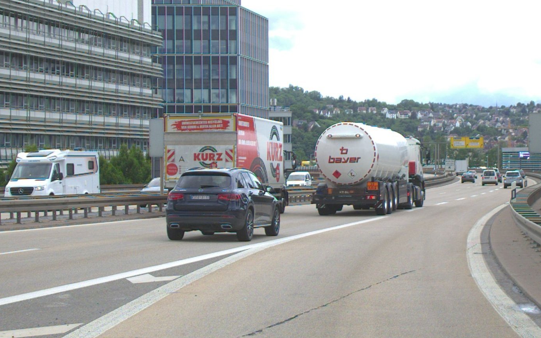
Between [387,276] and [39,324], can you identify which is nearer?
[39,324]

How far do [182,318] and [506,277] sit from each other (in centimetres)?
769

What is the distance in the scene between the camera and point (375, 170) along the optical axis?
4762 centimetres

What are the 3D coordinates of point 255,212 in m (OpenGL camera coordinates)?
(-0.33, -0.96, -29.49)

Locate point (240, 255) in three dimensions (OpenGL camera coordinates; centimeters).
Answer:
(-55, -158, -2478)

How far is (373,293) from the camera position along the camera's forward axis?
1753 centimetres

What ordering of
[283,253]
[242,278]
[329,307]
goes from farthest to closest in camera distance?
[283,253]
[242,278]
[329,307]

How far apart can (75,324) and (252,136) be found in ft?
105

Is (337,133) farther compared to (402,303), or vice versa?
(337,133)

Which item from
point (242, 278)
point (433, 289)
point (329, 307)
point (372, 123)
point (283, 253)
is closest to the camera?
point (329, 307)

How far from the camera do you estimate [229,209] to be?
28.4 meters

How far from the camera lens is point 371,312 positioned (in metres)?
15.4

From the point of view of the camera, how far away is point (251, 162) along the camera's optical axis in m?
45.3

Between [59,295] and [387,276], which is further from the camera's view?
[387,276]

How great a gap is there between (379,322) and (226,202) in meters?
14.2

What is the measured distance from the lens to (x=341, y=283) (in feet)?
62.3

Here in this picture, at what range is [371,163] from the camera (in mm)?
47650

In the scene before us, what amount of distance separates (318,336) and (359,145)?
34809 millimetres

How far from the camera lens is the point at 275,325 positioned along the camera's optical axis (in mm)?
13952

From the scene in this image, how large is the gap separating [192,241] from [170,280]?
9.77 meters

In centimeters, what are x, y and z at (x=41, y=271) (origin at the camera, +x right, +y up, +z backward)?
(-343, -153, -2007)

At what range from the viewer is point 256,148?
150ft

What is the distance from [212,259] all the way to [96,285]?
5718 millimetres
